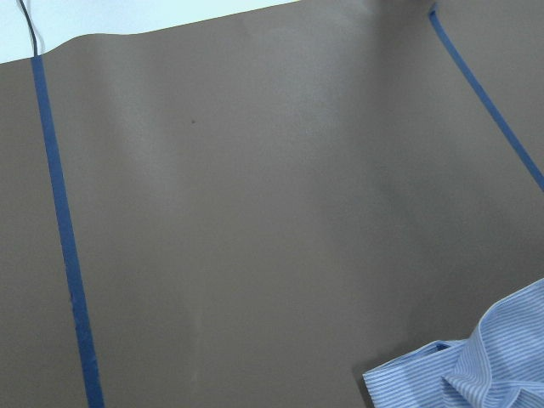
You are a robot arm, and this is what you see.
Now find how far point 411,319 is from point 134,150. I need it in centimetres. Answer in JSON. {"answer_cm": 27}
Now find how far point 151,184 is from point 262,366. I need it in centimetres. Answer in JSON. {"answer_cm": 17}
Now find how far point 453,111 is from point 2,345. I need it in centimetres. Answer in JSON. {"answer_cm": 44}
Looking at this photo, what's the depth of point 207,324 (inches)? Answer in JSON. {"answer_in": 12}
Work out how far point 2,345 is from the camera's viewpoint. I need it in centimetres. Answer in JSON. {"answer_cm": 28}
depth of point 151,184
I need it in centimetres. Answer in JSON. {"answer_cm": 34}
